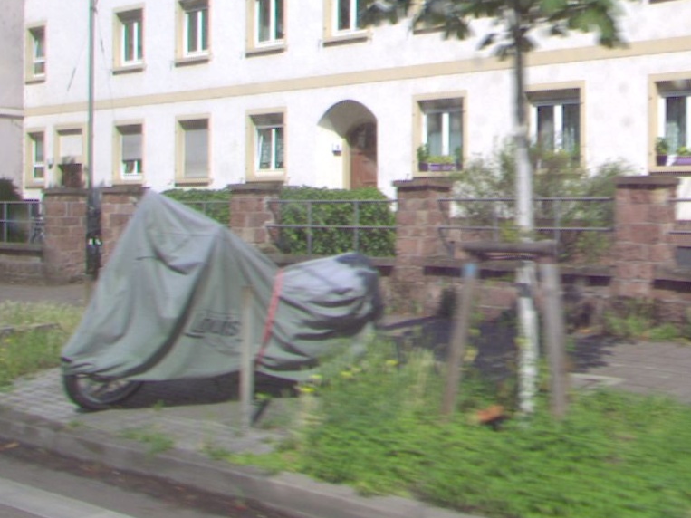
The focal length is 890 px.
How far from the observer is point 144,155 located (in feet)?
83.7

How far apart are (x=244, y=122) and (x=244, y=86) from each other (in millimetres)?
847

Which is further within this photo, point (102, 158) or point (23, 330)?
point (102, 158)

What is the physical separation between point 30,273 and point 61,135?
11976mm

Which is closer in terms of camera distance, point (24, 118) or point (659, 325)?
point (659, 325)

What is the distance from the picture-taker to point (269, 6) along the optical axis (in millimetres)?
22703

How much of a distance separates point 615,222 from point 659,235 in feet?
6.07

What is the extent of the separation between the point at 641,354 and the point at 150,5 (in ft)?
66.4

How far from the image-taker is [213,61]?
23.3 meters

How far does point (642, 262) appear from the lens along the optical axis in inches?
346

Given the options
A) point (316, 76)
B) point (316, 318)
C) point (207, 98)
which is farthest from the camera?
point (207, 98)

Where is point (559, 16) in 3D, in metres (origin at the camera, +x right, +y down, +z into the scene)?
(1.09, -1.20, 4.41)

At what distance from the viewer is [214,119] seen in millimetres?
23320

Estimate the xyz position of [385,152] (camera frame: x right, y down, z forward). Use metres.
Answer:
(0.89, -2.18, 19.30)

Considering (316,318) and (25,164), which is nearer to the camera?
(316,318)

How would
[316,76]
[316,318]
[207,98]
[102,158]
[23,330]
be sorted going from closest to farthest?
1. [316,318]
2. [23,330]
3. [316,76]
4. [207,98]
5. [102,158]

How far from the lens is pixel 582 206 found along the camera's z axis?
33.9 ft

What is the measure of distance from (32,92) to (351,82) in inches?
518

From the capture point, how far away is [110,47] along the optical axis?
1040 inches

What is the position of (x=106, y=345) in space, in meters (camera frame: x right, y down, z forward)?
(-1.60, 0.56, 6.80)

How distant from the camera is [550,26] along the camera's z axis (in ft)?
15.8

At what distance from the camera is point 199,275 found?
21.8 ft

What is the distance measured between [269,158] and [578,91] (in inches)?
354
